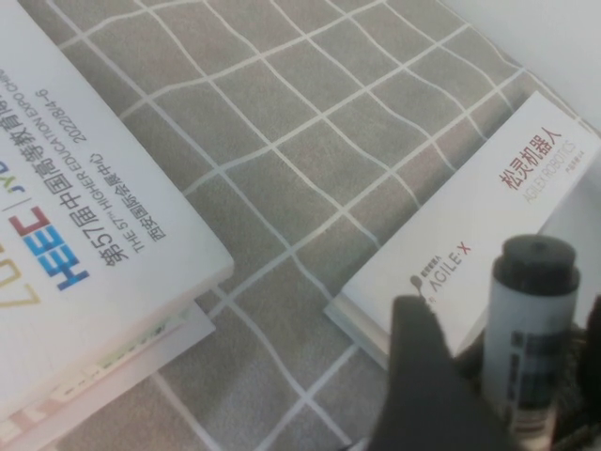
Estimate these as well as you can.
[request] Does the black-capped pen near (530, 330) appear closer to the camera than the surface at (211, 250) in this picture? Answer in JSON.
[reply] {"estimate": true}
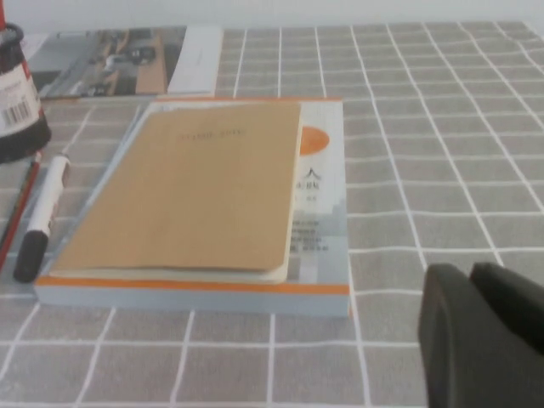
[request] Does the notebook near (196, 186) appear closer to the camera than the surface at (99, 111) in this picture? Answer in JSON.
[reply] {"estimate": true}
